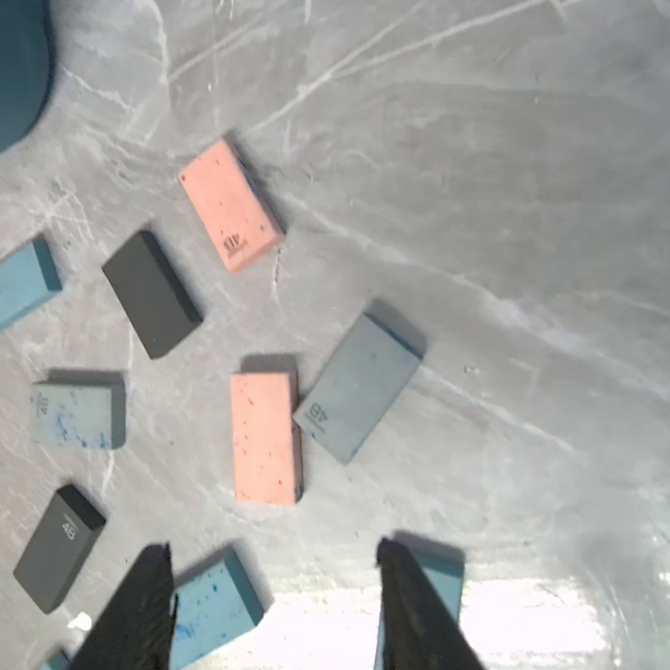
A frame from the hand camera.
Which object, the light blue eraser at pixel (17, 284) or the pink eraser at pixel (241, 226), has more distance to the camera?
Answer: My answer is the light blue eraser.
Before I do anything, I need to know how wide the black eraser at pixel (142, 278) is. A rough figure will do.
Answer: Best guess: 1 inch.
How much is the distance from the pink eraser at pixel (241, 226) to the light blue eraser at pixel (17, 284)? A rough figure will do.
Answer: Roughly 5 inches.
How long is the black eraser at pixel (142, 278) in actual size? A rough figure will do.
Answer: I'd put the black eraser at pixel (142, 278) at 2 inches.
How far into the scene is the black eraser at pixel (142, 278), counting from the camera? A rough figure will do.
Answer: Roughly 9 inches.
